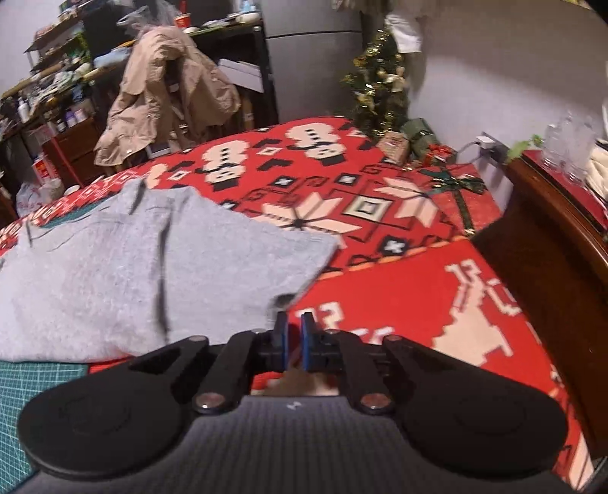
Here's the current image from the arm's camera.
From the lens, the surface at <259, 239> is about 25.2 centimeters away.
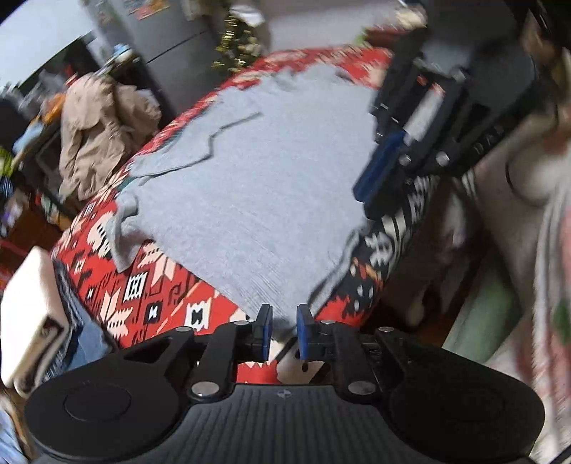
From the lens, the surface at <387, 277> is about 20.5 centimeters away.
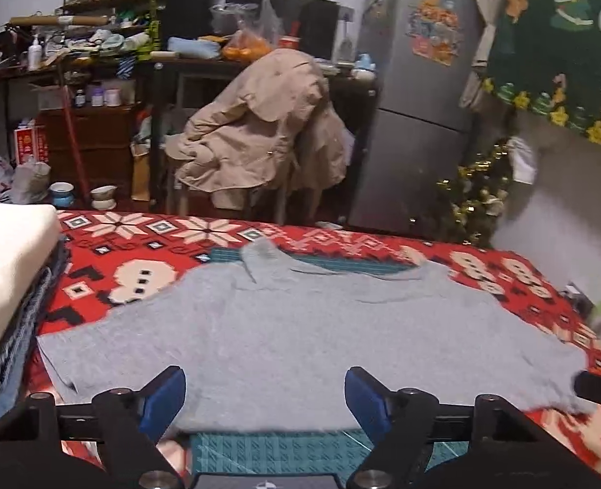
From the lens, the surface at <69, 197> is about 154.6 centimeters away.
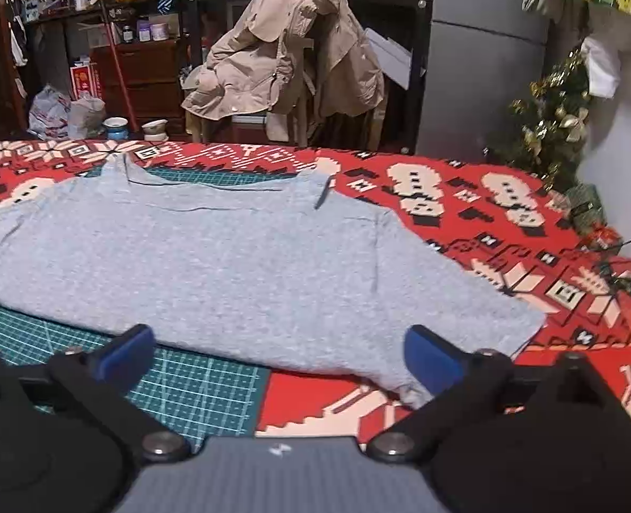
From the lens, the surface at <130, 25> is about 153.7 centimeters away.
